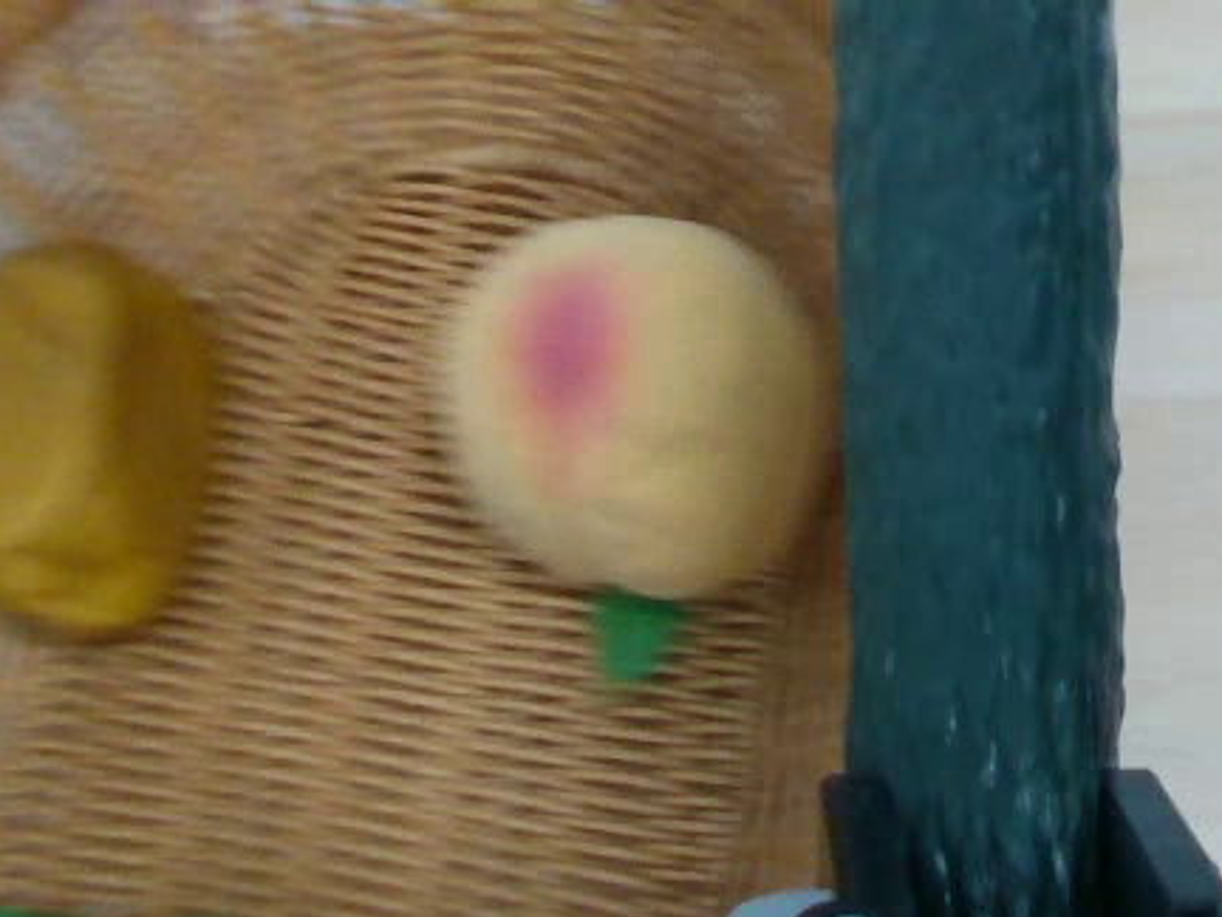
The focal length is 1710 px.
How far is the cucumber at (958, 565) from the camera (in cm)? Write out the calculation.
Physical size ≈ 3.0 cm
Edges: (853, 567), (1119, 563)
Apparent size = sqrt((1119 - 853)^2 + (567 - 563)^2) = 266 px
Depth = focal length * physical size / apparent size = 1710 * 3.0 / 266 = 19.3 cm
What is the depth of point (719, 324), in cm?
32.5
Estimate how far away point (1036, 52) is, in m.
0.19
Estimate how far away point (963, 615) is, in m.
0.19
